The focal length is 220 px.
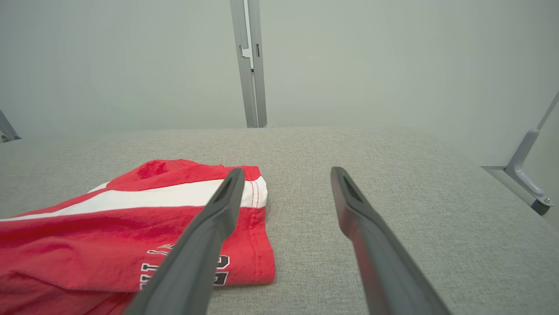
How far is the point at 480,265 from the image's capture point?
19.4 cm

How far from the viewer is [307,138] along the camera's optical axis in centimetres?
40.9

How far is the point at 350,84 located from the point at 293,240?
1.991 ft

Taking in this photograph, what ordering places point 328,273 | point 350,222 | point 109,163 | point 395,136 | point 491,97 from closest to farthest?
point 350,222
point 328,273
point 109,163
point 395,136
point 491,97

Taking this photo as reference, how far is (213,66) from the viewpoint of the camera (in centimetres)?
67.4

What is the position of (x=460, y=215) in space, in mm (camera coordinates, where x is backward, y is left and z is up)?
(-244, -212, -68)

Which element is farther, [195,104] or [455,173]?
[195,104]

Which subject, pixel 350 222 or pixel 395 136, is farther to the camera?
pixel 395 136

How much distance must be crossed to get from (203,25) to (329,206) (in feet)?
2.080

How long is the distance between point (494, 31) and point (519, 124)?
1.203ft

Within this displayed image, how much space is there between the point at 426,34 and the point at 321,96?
34.3 cm

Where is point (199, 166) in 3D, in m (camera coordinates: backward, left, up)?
(-0.253, 0.093, -0.011)

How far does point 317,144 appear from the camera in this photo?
38.6cm

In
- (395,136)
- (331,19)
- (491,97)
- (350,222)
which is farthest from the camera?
(491,97)

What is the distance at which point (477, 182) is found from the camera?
296mm

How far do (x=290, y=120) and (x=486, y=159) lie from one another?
0.775m

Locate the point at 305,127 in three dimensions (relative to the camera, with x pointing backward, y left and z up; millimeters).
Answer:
(-464, -57, 63)

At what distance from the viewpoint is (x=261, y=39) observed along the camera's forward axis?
63.3cm

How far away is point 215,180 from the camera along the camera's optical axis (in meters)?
0.233

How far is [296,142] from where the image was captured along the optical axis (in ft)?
1.290

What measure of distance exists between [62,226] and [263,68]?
626mm

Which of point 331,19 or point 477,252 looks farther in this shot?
point 331,19

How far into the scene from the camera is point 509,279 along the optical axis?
0.183 m
